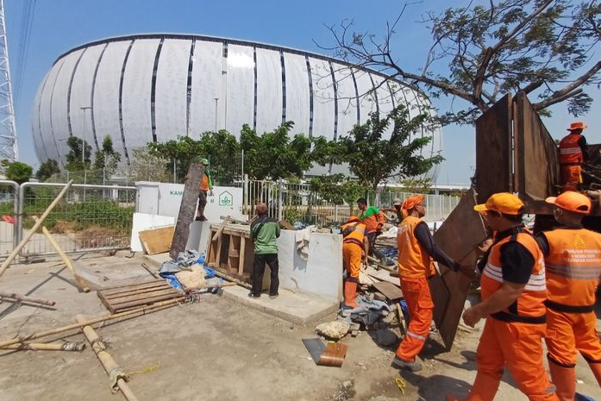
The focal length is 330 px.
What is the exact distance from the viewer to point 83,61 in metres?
45.0

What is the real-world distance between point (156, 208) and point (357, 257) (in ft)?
22.2

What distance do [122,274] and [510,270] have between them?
21.2ft

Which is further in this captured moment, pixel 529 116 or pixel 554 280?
pixel 529 116

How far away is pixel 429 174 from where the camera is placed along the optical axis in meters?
62.2

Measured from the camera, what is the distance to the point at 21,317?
4.30m

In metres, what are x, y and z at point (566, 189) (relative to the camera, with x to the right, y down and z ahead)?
(3.63, -0.15, 4.58)

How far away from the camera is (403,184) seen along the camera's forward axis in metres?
19.9

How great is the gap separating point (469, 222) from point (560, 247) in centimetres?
79

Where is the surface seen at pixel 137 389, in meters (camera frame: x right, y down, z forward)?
(-1.40, 1.62, 2.82)

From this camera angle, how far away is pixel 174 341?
3745 mm

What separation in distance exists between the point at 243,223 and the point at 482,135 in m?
4.59

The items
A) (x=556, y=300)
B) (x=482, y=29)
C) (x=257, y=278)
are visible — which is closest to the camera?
(x=556, y=300)

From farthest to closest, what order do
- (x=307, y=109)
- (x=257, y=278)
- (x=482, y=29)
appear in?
(x=307, y=109) → (x=482, y=29) → (x=257, y=278)

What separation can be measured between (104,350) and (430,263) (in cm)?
349

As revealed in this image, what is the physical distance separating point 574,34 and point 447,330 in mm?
8190

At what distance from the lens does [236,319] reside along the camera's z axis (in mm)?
4433

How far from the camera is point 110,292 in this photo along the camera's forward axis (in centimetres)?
500

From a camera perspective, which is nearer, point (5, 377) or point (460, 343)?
point (5, 377)

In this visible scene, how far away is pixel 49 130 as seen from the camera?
48.1 metres

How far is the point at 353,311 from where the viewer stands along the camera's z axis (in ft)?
14.2

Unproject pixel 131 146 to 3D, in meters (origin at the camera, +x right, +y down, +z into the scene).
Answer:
(-22.04, -7.09, 42.51)

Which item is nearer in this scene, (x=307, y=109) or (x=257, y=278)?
(x=257, y=278)
